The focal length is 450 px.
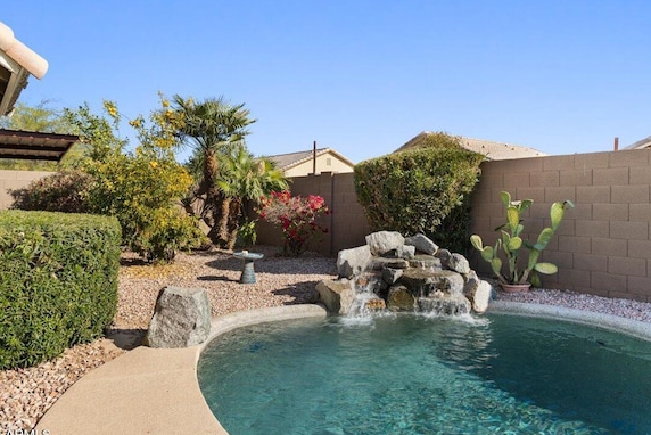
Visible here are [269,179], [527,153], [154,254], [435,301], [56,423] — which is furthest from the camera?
[527,153]

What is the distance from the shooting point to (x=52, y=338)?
3.97 metres

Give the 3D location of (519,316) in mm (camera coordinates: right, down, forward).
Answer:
(2819, 1429, 6545)

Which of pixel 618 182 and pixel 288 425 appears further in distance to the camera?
pixel 618 182

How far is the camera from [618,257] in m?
6.95

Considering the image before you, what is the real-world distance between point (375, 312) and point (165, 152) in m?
5.49

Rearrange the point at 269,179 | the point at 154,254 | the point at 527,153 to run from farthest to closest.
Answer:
the point at 527,153 → the point at 269,179 → the point at 154,254

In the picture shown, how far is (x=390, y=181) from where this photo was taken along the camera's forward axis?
854 cm

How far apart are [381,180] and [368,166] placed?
0.52 metres

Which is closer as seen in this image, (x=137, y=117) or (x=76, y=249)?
(x=76, y=249)

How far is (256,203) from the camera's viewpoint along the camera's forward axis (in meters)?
12.7

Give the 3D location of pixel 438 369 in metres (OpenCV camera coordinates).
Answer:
(1.14, 1.53, 4.56)

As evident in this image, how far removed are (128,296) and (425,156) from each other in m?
5.52

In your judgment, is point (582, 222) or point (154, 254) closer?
point (582, 222)

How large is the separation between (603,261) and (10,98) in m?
8.96

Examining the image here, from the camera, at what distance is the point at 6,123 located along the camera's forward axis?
2466 centimetres

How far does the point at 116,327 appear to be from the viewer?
5.26 m

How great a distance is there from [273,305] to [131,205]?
3.73 m

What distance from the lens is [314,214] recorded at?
37.3 ft

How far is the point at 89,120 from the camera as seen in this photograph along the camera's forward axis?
45.3 ft

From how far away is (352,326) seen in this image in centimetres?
616

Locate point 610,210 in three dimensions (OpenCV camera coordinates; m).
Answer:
(4.47, -0.12, 7.03)

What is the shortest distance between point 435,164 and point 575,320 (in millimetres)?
3462
